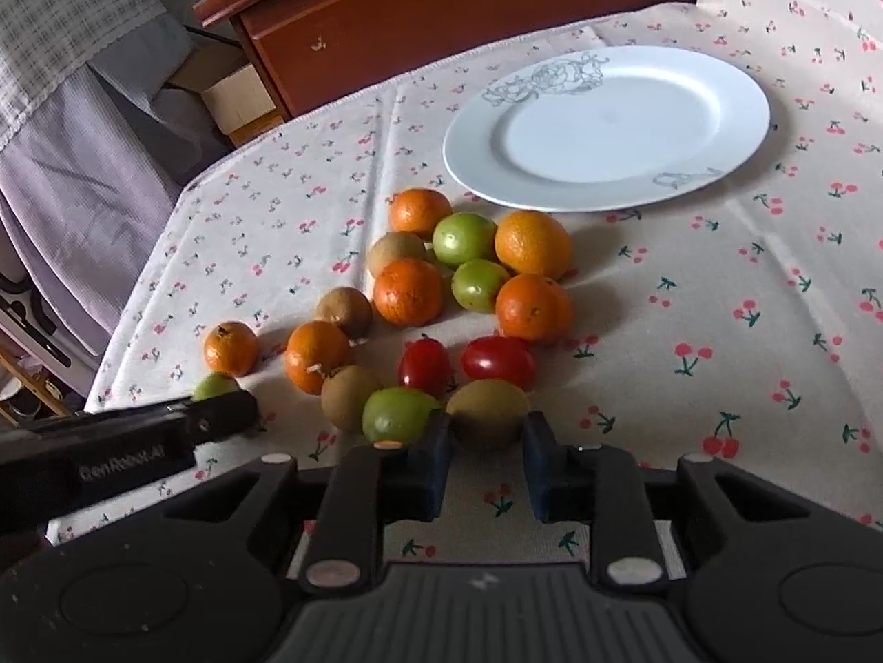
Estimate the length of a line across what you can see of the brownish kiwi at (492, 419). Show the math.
Real size ≈ 2.1 cm
Edges: (478, 380), (502, 448)
Size in the image = √((502 − 478)² + (448 − 380)²) = 72 px
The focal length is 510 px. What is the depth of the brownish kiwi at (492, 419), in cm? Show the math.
Distance from the camera = focal length × real size / size in the image = 510 × 2.1 / 72 = 14.9 cm
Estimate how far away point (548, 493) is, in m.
0.093
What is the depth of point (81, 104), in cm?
45.0
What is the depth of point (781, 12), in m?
0.299
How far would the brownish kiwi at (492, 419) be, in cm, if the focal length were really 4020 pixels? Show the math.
Distance from the camera = focal length × real size / size in the image = 4020 × 2.1 / 72 = 117.2 cm
